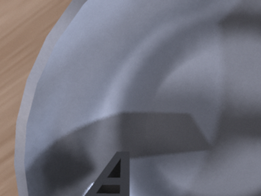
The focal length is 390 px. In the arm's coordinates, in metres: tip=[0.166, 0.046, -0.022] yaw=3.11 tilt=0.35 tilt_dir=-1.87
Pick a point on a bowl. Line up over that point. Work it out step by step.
Bowl: pixel (183, 118)
Where the gripper would land: (211, 147)
Gap right in the picture ≈ -0.013 m
Gap up in the picture ≈ 0.014 m
Picture right, in the arm's axes = (cos(yaw), sin(yaw)) = (cos(3.11), sin(3.11)) = (-1.000, 0.032)
Picture up, in the arm's axes = (-sin(yaw), cos(yaw)) = (-0.032, -1.000)
Move = gap right * picture right + gap up * picture up = -0.013 * (-1.000, 0.032) + 0.014 * (-0.032, -1.000) = (0.013, -0.014) m
New position = tip + move = (0.166, 0.046) + (0.013, -0.014) = (0.179, 0.032) m
Length of the move = sqrt(0.013^2 + (-0.014)^2) = 0.019 m
Lined up already (within 0.02 m)? 0.019 < 0.02, so yes
